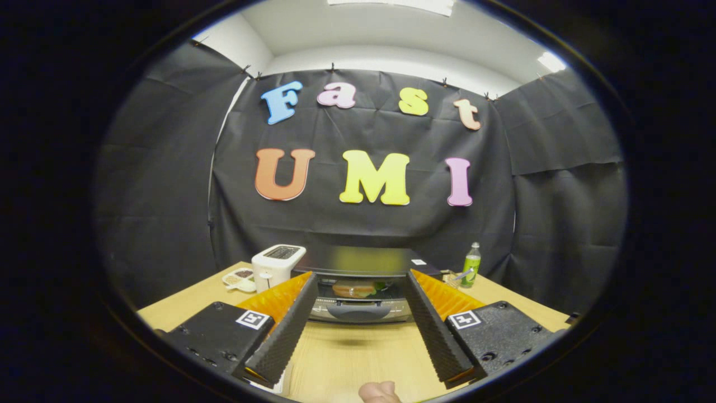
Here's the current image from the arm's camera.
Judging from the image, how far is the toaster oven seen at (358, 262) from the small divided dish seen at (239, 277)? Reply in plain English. The small divided dish seen at (239, 277) lies at a distance from the toaster oven seen at (358, 262) of about 18.9 in.
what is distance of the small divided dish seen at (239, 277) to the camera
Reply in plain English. The distance between the camera and the small divided dish seen at (239, 277) comes out to 20.7 in.
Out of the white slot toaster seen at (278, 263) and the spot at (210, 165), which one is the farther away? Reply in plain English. For the white slot toaster seen at (278, 263) versus the spot at (210, 165), the deeper object is the spot at (210, 165).
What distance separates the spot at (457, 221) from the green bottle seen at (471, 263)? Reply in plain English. The green bottle seen at (471, 263) lies at a distance from the spot at (457, 221) of about 14.9 in.
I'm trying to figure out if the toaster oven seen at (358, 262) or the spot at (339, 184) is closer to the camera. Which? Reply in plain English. Weighing the toaster oven seen at (358, 262) against the spot at (339, 184) for camera distance, the nearer is the toaster oven seen at (358, 262).
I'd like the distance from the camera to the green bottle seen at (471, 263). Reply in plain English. Relative to the camera, the green bottle seen at (471, 263) sits at a depth of 22.4 in.
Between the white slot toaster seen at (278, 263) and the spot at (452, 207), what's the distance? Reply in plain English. In the real scene, the white slot toaster seen at (278, 263) and the spot at (452, 207) are separated by 33.9 in, point to point.
